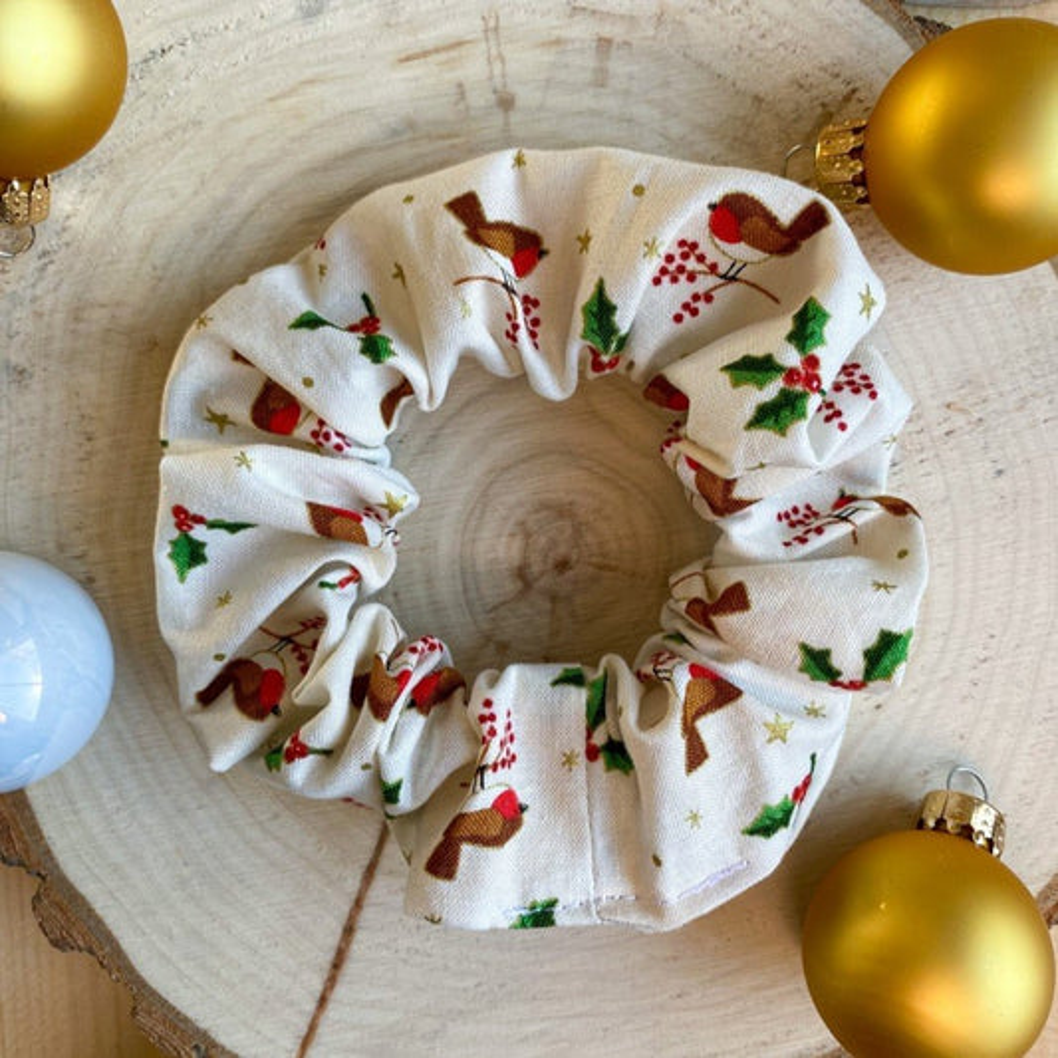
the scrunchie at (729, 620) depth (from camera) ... 27 centimetres
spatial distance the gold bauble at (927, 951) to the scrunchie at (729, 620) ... 5 centimetres
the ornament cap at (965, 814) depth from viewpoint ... 27 centimetres
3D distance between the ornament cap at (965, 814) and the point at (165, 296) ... 15 centimetres
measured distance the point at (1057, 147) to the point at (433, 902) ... 14 centimetres
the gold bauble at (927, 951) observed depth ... 26 centimetres
